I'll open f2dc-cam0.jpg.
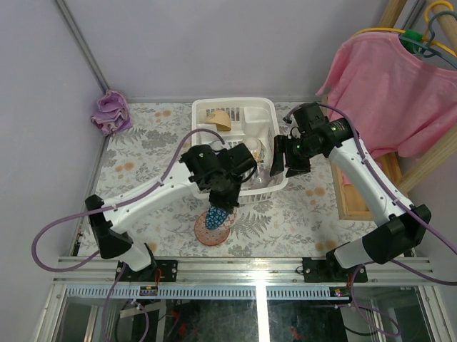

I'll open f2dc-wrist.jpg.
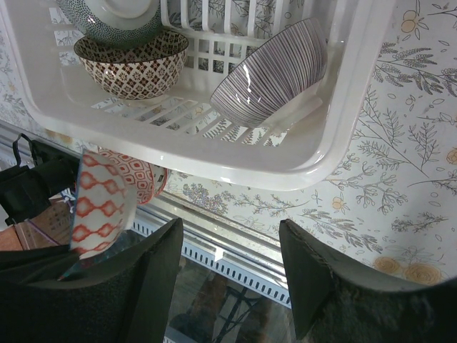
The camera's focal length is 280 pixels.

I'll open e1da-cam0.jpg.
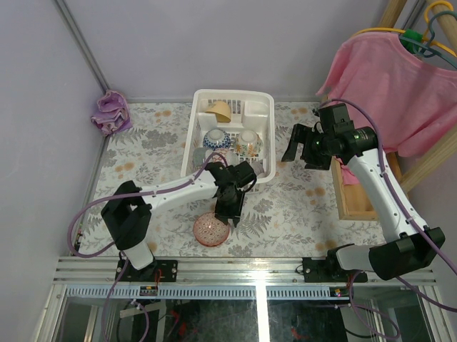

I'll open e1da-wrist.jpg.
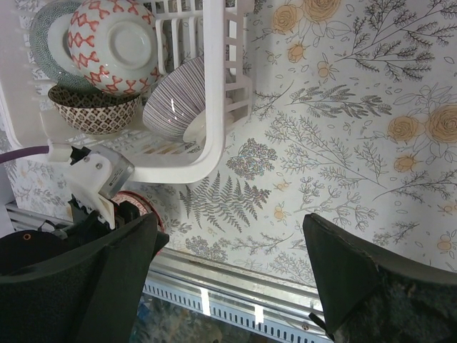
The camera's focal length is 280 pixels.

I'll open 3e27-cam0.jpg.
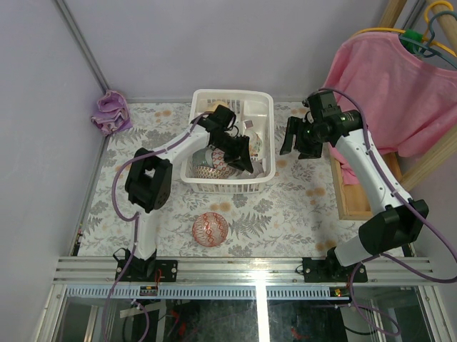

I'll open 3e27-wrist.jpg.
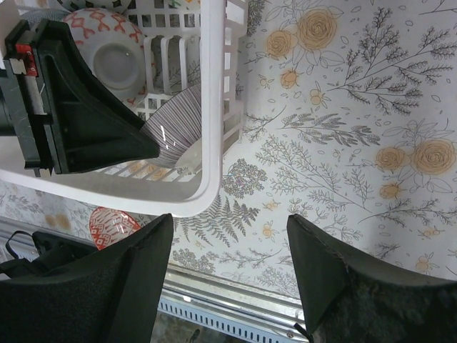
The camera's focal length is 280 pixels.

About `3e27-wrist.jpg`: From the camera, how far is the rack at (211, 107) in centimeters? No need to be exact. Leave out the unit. 21
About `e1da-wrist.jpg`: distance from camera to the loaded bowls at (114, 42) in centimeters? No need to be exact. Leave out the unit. 30
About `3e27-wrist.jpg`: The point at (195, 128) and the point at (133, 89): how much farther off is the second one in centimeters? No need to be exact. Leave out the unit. 4
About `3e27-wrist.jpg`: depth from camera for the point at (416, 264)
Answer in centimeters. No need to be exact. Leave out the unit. 34
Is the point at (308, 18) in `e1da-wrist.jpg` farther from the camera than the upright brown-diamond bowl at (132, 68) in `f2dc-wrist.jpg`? yes
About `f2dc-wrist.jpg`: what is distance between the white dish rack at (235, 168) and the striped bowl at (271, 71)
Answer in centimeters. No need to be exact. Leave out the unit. 7
